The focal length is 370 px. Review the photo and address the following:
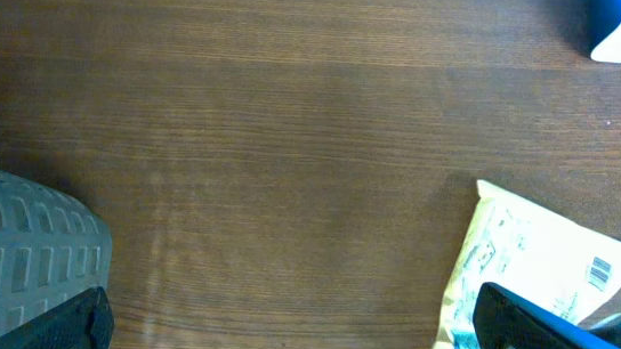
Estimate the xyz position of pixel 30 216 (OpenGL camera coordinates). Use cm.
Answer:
(-17.7, -2.6, -22.4)

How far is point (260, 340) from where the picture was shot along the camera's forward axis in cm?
33.9

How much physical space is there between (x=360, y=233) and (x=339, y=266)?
37 mm

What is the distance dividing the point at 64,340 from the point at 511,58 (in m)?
0.44

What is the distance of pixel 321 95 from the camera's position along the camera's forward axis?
38.1 cm

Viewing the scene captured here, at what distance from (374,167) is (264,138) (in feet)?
0.37

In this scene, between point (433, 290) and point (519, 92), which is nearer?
point (433, 290)

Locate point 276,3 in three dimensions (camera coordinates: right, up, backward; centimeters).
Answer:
(-3.7, 18.5, -39.9)

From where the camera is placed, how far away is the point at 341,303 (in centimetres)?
34.6

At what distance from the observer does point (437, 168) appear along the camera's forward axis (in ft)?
1.21

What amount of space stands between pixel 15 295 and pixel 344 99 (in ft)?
1.01

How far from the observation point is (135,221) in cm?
35.6

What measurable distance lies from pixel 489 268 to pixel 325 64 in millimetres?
245

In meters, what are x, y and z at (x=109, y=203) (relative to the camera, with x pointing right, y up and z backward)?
(-0.200, -0.029, -0.359)

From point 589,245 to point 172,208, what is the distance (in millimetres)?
365

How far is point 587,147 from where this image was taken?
0.37m

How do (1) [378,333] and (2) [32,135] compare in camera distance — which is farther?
(2) [32,135]

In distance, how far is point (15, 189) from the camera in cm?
22.2

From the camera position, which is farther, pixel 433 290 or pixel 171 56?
pixel 171 56

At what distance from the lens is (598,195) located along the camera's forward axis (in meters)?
0.37

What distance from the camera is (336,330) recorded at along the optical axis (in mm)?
342
